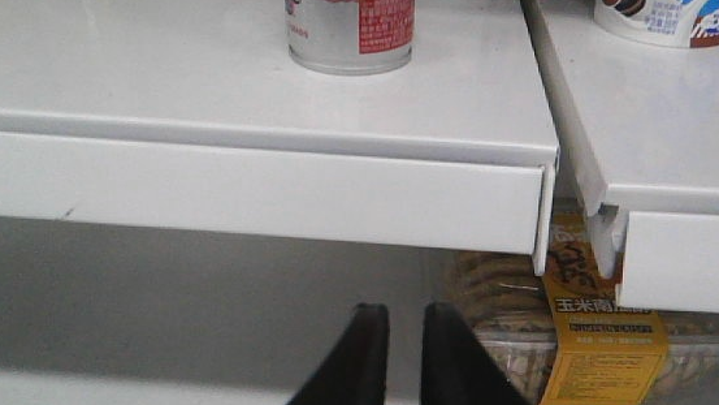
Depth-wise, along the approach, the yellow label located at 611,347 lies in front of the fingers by 25.7 cm.
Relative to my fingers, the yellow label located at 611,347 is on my right.
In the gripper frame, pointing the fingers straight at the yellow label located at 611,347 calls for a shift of 13.5 cm right and 17.7 cm down.
